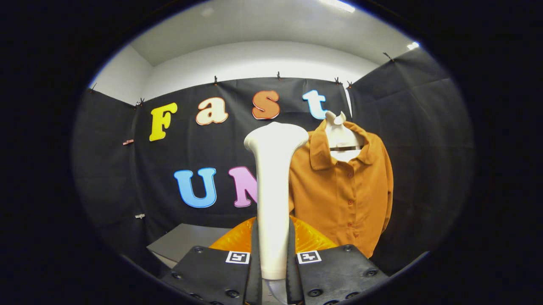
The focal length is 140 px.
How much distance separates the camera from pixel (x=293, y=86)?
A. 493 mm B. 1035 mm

B

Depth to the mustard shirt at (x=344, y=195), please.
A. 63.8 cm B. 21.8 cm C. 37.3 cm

C

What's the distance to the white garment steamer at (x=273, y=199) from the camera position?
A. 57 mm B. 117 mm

B

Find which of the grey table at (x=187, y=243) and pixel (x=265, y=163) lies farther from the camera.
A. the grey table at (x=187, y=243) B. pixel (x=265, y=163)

A

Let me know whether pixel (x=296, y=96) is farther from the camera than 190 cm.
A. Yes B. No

B

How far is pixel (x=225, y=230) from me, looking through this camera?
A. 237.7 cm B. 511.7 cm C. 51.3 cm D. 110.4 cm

C

